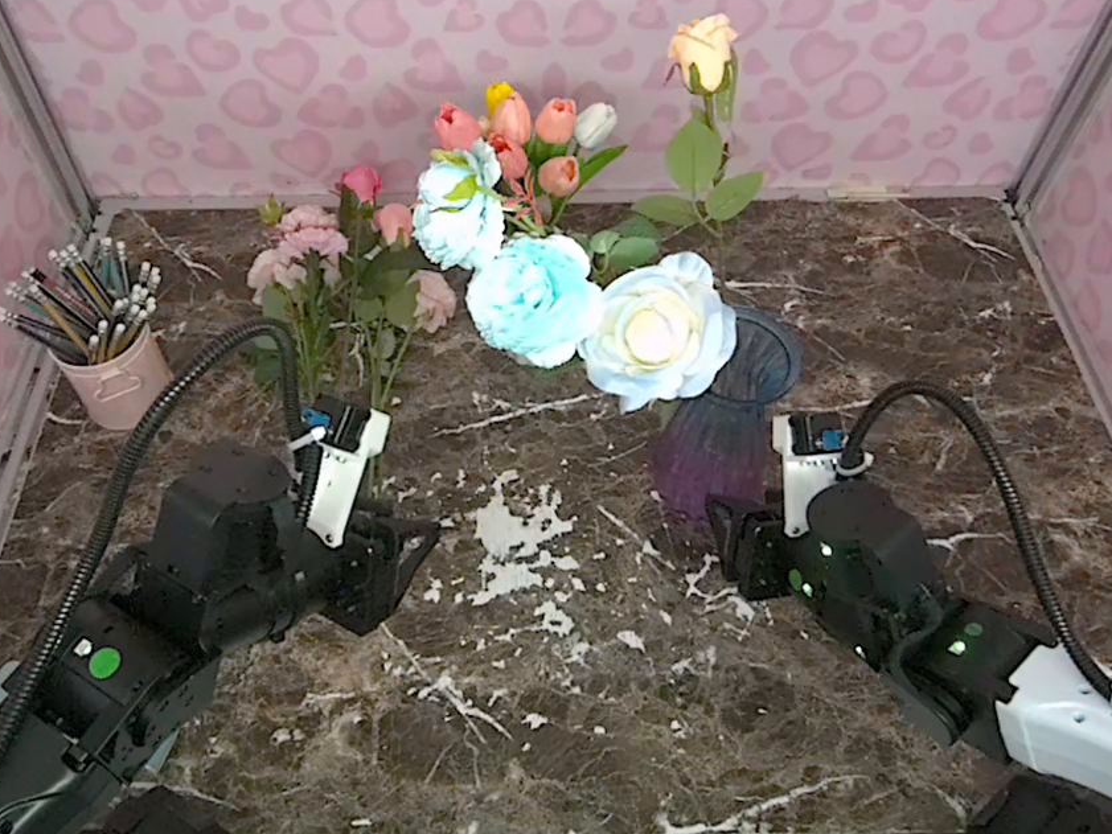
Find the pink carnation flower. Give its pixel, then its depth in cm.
(308, 230), 106.7 cm
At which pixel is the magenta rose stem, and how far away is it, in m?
(357, 283), 1.108 m
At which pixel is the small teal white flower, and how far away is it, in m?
(459, 209), 0.523 m
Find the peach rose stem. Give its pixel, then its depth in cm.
(702, 50), 73.9 cm
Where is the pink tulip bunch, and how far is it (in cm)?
(548, 157), 83.1 cm
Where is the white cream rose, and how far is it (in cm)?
(657, 335), 55.3 cm
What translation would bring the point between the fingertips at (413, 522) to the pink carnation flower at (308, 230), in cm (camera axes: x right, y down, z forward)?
-14.3, -23.4, 33.3
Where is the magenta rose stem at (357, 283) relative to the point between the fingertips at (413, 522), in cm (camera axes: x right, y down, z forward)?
-9.6, -17.7, 37.4
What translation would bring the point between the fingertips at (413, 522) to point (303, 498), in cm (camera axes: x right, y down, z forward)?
-7.2, -2.8, -4.7
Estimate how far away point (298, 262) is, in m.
1.083
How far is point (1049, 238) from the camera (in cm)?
123.9
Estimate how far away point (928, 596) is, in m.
0.639
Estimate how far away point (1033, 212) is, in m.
1.270
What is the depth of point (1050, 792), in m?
0.673
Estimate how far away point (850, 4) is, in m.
1.067
